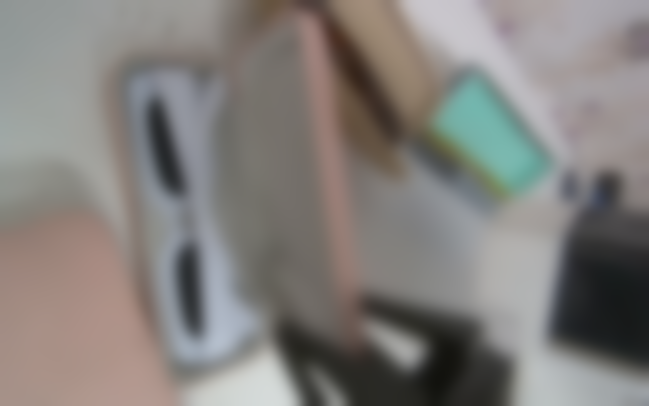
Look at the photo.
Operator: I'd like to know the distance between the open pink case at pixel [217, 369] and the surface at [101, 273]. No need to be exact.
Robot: Roughly 85 millimeters.
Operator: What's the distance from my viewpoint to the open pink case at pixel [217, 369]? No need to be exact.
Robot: Roughly 215 millimeters.
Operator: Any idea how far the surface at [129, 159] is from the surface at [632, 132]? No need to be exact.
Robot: Roughly 698 millimeters.
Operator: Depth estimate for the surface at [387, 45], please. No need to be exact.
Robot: Roughly 292 millimeters.
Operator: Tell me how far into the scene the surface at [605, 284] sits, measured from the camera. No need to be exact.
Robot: Roughly 112 millimeters.
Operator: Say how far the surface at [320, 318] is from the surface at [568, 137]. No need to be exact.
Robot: Roughly 607 millimeters.
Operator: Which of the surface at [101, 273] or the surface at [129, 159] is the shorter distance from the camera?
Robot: The surface at [101, 273].
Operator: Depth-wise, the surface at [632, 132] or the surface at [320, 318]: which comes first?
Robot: The surface at [320, 318].
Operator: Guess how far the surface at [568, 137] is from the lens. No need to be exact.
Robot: Roughly 658 millimeters.
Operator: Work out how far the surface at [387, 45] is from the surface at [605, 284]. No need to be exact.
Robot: Roughly 219 millimeters.
